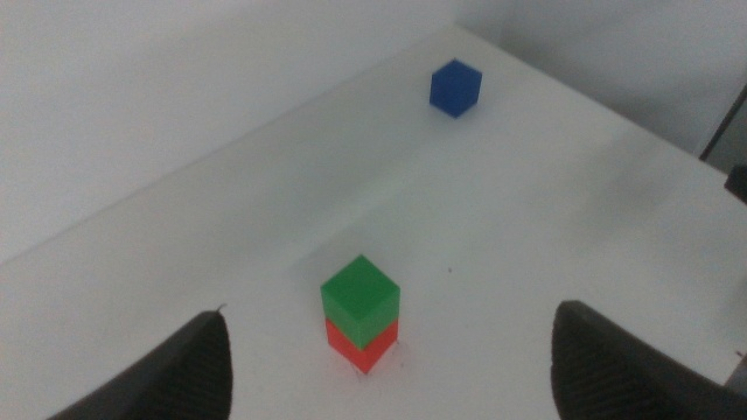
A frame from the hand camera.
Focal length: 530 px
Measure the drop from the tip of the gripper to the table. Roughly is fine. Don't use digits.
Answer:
three hundred ninety-one millimetres
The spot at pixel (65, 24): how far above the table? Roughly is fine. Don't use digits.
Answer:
two hundred thirty-six millimetres
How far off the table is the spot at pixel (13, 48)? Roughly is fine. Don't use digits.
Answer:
two hundred thirty-four millimetres
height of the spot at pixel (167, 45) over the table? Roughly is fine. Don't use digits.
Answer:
one hundred seventy-three millimetres
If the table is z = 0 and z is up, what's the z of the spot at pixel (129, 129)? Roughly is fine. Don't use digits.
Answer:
ninety-three millimetres
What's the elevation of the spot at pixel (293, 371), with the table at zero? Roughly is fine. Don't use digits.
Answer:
zero millimetres
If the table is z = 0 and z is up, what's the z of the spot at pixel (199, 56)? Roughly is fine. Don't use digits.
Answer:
one hundred forty-two millimetres
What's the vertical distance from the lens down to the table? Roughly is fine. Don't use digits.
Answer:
five hundred two millimetres
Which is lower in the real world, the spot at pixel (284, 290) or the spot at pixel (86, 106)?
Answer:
the spot at pixel (284, 290)
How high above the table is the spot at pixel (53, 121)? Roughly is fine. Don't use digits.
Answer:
one hundred forty-five millimetres
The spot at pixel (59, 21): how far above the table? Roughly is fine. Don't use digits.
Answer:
two hundred forty millimetres
